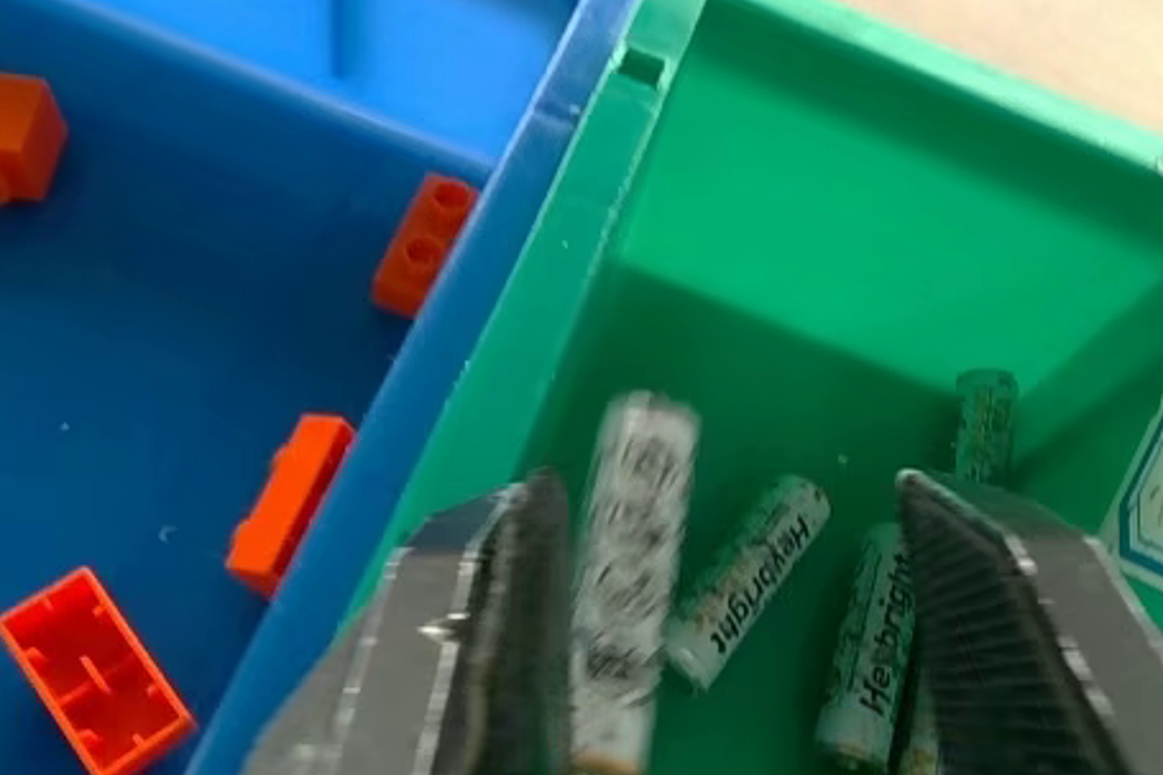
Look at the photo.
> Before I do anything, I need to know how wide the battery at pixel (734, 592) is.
Approximately 0.5 in.
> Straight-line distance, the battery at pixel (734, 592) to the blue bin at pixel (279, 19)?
Approximately 6.2 in.
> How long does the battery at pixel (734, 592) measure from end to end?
Approximately 1.9 in.
